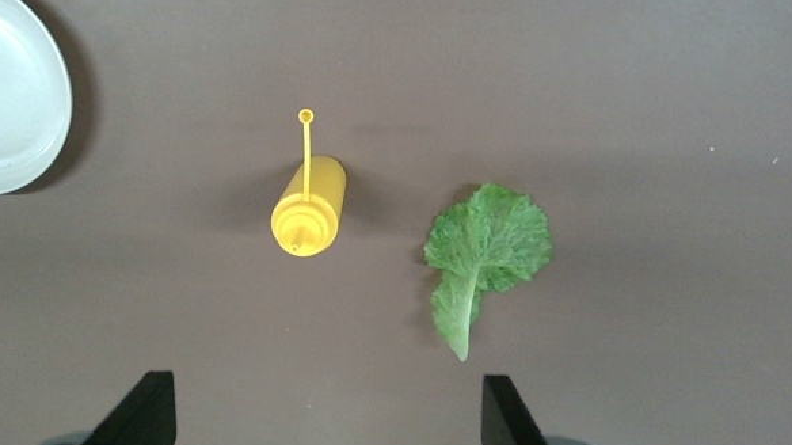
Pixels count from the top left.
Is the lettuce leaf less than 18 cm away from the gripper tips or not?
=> No.
